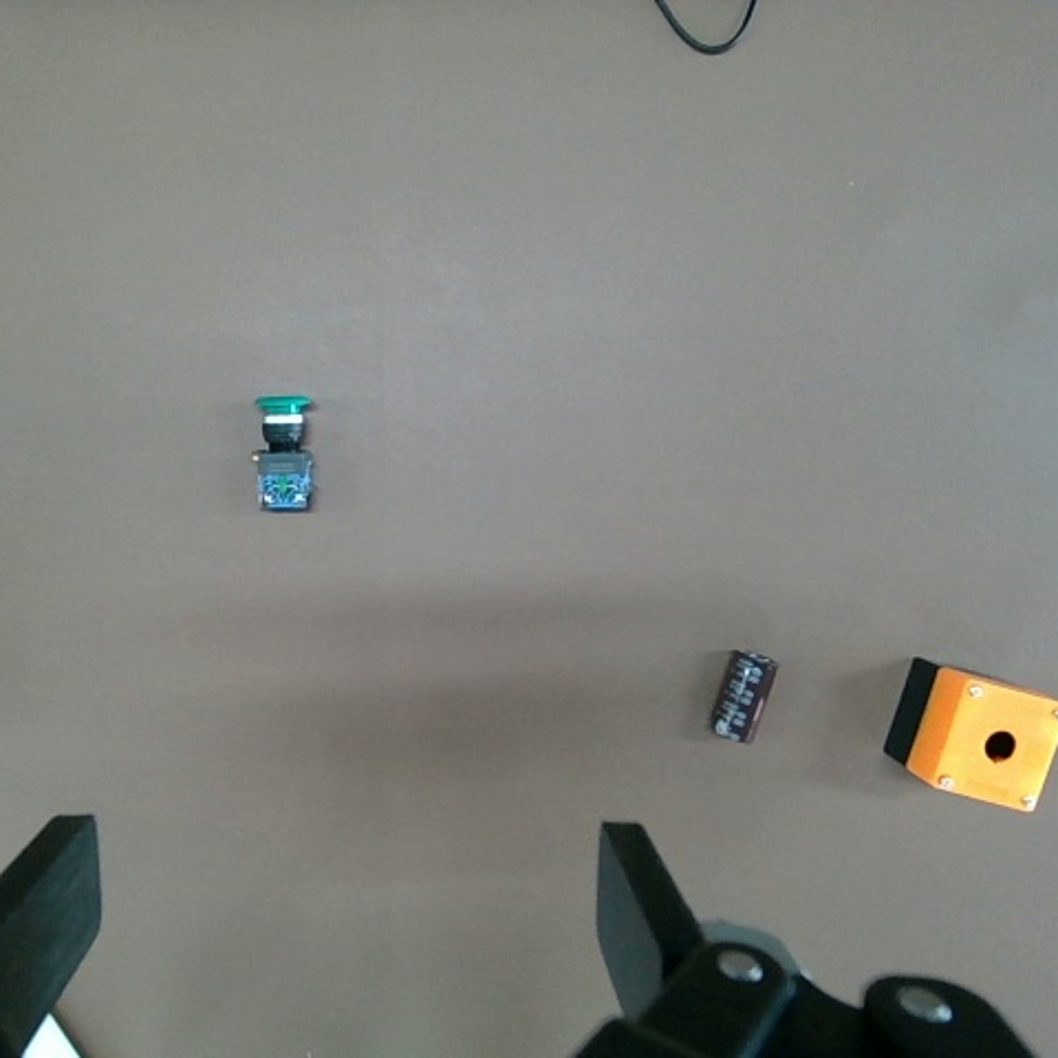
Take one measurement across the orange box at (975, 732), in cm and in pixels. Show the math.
Actual size ≈ 8.0 cm
Opposite edges: (956, 791), (994, 678)
Size in pixels = √((994 - 956)² + (791 - 678)²) = 119 px
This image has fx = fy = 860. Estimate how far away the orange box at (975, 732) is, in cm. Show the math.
Depth = focal length × actual size / size in pixels = 860 × 8.0 / 119 = 57.8 cm
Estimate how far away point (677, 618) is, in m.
0.622
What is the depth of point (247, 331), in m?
0.606
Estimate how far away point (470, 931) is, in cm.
65.1
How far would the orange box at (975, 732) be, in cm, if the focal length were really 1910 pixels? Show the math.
Depth = focal length × actual size / size in pixels = 1910 × 8.0 / 119 = 128.4 cm
